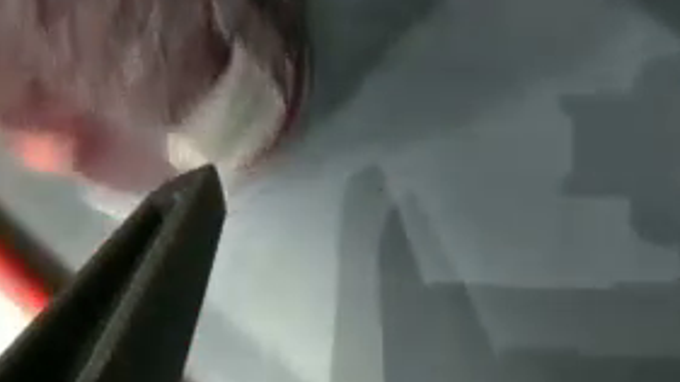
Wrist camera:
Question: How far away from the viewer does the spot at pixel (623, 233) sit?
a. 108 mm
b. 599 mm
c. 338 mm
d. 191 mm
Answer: d.

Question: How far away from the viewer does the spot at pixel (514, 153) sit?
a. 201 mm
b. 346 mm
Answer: a.

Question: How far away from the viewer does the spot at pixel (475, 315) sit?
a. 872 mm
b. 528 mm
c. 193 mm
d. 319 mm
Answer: c.

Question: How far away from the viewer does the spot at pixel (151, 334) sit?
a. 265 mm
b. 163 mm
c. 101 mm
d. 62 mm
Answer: c.

